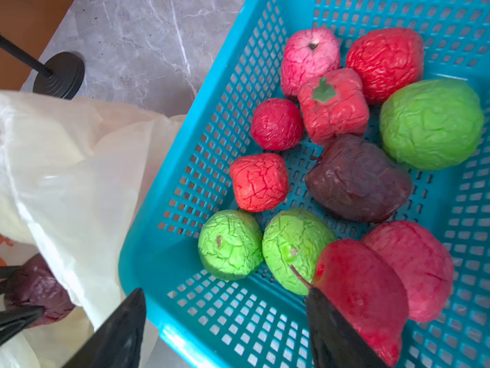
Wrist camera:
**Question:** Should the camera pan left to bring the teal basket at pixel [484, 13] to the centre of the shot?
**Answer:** no

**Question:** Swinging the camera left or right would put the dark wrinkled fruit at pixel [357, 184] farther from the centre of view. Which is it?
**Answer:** left

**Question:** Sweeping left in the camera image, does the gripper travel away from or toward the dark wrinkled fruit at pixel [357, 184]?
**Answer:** away from

